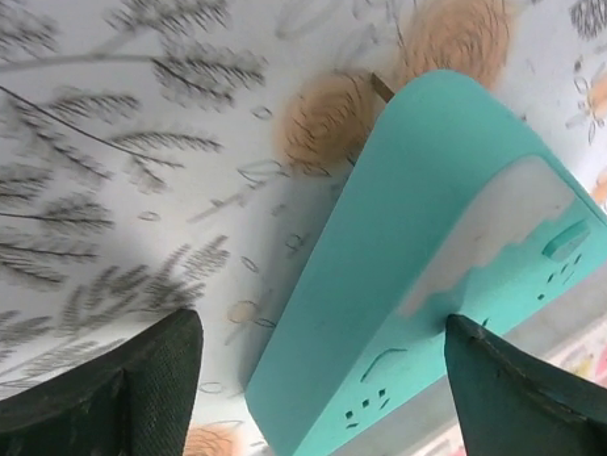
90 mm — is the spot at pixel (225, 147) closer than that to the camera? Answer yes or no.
No.
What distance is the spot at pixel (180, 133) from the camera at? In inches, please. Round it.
Around 5 in.
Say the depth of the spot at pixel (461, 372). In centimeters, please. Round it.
Around 13 cm.
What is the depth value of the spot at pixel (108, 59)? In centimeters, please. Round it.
Around 11 cm.
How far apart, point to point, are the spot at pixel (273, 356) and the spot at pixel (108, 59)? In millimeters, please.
Around 98 mm.
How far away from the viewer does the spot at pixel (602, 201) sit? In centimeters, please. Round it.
Around 24 cm.
